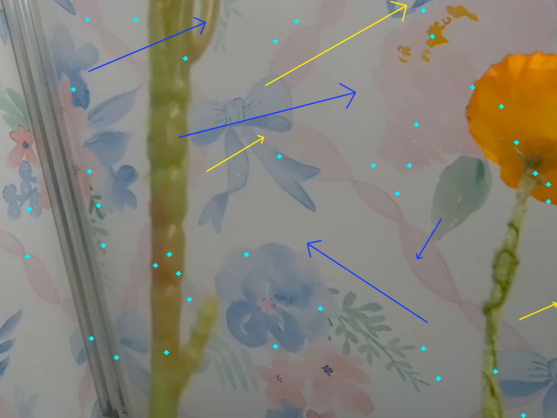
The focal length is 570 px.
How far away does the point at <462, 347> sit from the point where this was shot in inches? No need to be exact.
approximately 26 inches

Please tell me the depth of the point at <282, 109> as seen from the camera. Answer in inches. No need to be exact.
approximately 26 inches

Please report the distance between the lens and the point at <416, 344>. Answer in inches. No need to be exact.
approximately 27 inches

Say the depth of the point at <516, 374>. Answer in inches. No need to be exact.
approximately 26 inches

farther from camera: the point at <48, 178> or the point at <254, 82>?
the point at <48, 178>

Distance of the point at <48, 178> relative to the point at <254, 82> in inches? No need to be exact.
approximately 13 inches

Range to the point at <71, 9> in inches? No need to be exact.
approximately 28 inches

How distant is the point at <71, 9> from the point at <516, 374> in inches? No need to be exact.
approximately 26 inches

